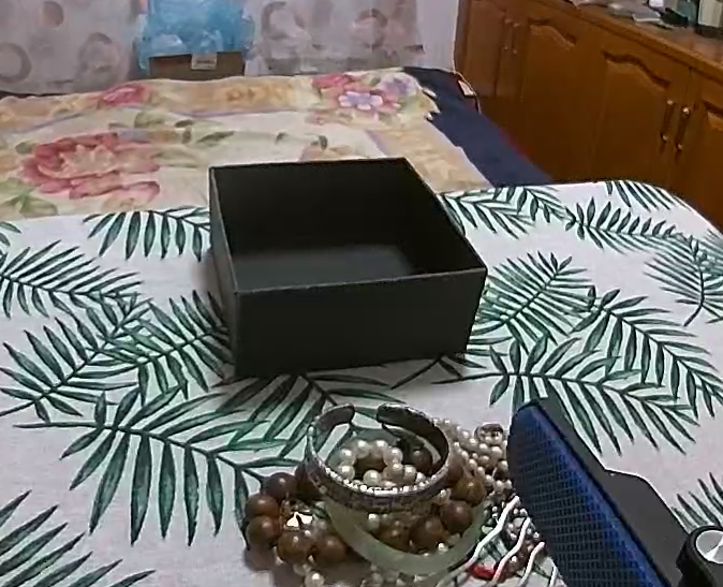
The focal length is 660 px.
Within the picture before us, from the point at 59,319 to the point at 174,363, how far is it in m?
0.077

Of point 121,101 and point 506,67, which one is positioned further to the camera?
point 506,67

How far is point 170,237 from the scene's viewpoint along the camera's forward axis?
0.423 metres

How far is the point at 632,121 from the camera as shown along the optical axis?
1583mm

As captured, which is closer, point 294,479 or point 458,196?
point 294,479

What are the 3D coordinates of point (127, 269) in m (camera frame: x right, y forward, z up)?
(-0.144, 0.389, 0.013)

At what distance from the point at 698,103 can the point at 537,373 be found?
1.315m

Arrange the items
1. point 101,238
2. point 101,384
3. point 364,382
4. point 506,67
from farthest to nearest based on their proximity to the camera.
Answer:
point 506,67 → point 101,238 → point 364,382 → point 101,384

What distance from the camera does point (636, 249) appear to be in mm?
474

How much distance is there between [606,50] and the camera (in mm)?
1620

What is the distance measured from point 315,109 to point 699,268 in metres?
1.107

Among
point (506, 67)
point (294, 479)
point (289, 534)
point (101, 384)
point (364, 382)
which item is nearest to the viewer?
point (289, 534)

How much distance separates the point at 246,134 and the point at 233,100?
17.9 cm

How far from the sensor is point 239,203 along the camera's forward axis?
0.399m

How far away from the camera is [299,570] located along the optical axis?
0.243 meters

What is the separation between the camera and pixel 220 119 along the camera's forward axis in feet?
4.347

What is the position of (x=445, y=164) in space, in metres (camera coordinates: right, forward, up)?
(0.165, 1.248, 0.243)

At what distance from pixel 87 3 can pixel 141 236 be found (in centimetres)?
182.1

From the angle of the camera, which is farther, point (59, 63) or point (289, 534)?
point (59, 63)

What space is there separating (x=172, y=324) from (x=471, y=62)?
7.170 feet

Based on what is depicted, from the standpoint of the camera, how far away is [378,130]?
1.366 metres

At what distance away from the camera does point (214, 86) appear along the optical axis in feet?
4.740

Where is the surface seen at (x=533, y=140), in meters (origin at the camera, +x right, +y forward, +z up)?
(0.560, 2.023, 0.472)
